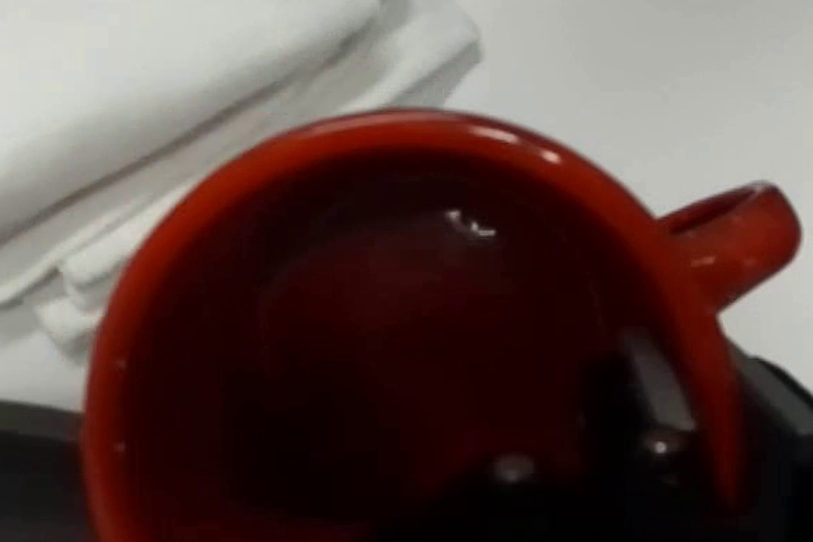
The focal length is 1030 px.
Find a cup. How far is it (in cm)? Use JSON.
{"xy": [373, 301], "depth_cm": 20.1}
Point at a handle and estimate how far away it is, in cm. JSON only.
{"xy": [735, 231], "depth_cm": 17.3}
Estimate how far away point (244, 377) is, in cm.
19.6
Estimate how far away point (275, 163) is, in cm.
15.0
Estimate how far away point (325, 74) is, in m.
0.275
